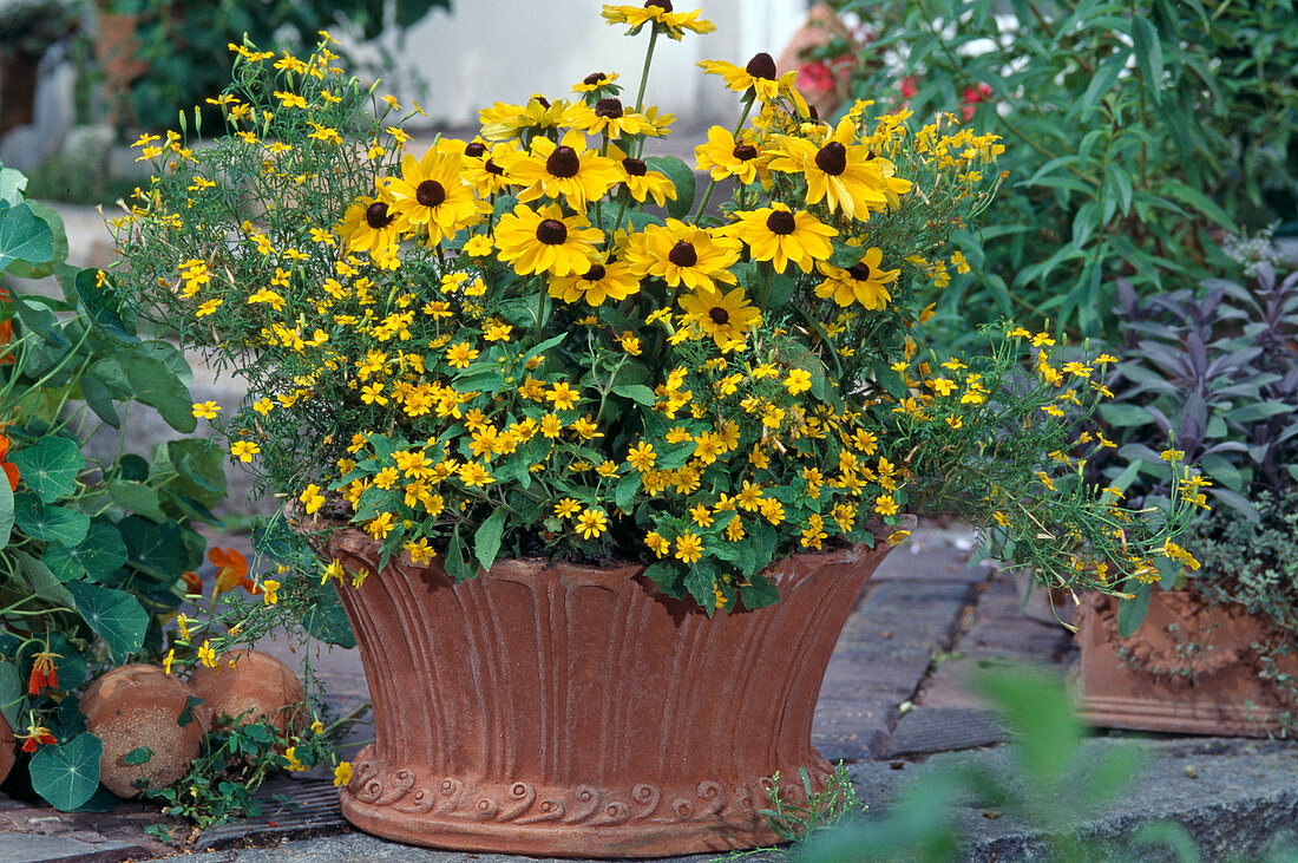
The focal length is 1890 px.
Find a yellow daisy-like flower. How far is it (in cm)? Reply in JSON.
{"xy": [841, 171], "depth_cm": 129.8}
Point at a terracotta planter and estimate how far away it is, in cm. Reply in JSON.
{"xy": [583, 705], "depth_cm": 136.5}
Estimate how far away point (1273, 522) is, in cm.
169.9
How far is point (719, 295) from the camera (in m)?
1.321
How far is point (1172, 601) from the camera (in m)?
1.717
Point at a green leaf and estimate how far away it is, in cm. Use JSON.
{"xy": [1149, 56], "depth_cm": 174.8}
